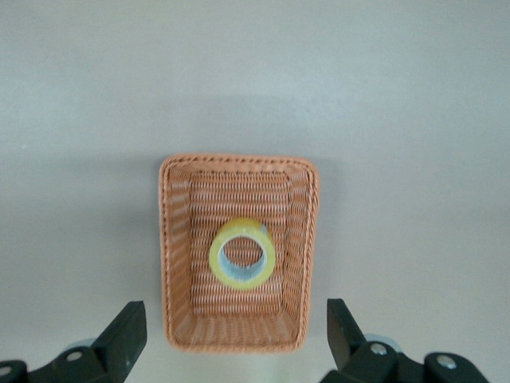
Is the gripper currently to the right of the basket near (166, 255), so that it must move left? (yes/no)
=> yes
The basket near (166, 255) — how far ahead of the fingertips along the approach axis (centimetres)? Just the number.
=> 32
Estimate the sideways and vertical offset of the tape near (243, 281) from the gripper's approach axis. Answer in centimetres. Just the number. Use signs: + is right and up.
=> -1, -13
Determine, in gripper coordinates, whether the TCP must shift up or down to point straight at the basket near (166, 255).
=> down
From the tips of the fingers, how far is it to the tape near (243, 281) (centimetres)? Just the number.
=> 36
